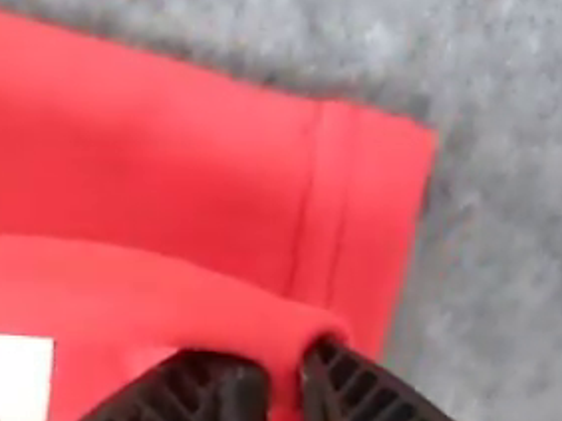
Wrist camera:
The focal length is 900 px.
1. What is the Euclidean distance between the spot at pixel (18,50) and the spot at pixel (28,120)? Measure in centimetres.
Approx. 1.1 cm.
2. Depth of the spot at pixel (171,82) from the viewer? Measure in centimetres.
Approx. 14.2 cm.
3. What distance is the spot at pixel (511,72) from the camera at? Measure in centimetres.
Approx. 15.5 cm.
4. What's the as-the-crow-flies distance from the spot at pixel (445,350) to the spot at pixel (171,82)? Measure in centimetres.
Approx. 7.0 cm.
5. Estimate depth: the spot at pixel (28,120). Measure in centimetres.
Approx. 14.1 cm.
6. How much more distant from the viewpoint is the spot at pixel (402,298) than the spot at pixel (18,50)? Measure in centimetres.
Approx. 2.4 cm.
